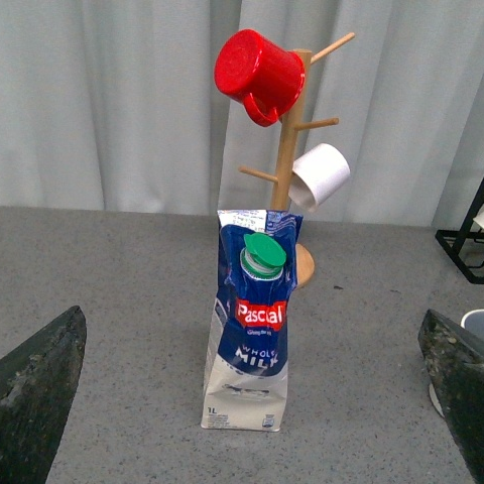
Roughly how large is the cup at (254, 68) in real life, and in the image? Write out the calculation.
Real size ≈ 9.1 cm
Edge pixels: (226, 43), (292, 103)
Apparent size = √((292 - 226)² + (103 - 43)²) = 89 px
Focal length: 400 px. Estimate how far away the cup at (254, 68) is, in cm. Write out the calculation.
Distance = focal length × real size / apparent size = 400 × 9.1 / 89 = 40.9 cm
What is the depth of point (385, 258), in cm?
63.4
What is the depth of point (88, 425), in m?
0.372
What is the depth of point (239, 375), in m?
0.307
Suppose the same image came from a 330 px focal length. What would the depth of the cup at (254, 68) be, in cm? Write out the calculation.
Distance = focal length × real size / apparent size = 330 × 9.1 / 89 = 33.7 cm
